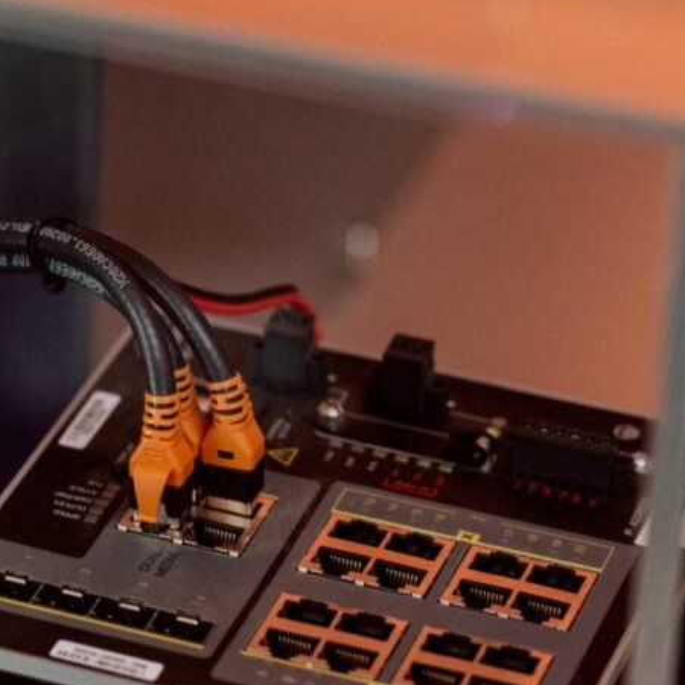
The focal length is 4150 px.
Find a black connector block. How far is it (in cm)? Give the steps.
Location: (567, 463)
Endpoints: (503, 448), (634, 478)
Apparent size = sqrt((634 - 503)**2 + (478 - 448)**2) = 134 px
Real size ~ 3.0 cm
Distance = focal length * real size / apparent size = 4150 * 3.0 / 134 = 92.9 cm
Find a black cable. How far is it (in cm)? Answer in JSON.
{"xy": [55, 261], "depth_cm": 93.8}
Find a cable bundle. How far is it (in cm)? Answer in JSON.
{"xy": [157, 340], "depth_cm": 91.3}
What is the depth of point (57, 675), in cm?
88.7
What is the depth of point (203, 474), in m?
0.930
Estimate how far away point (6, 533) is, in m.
0.921
